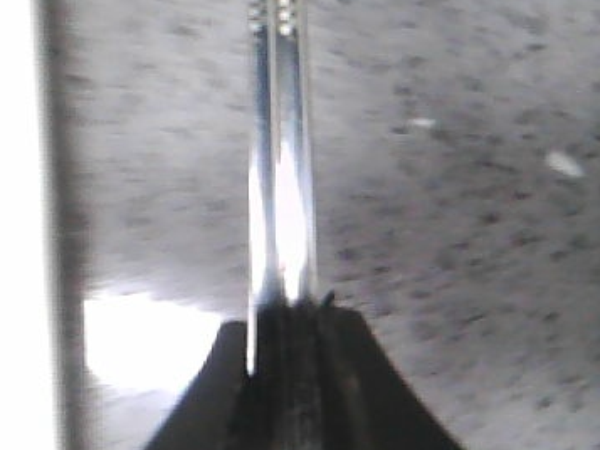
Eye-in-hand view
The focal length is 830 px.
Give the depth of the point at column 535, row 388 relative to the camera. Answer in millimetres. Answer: Depth: 184 millimetres.
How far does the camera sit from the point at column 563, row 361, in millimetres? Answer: Close to 183 millimetres.
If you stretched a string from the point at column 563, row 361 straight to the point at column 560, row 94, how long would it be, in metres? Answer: About 0.057 metres, straight-line.
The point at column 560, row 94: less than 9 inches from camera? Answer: Yep.
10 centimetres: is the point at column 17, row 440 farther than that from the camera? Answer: Yep.
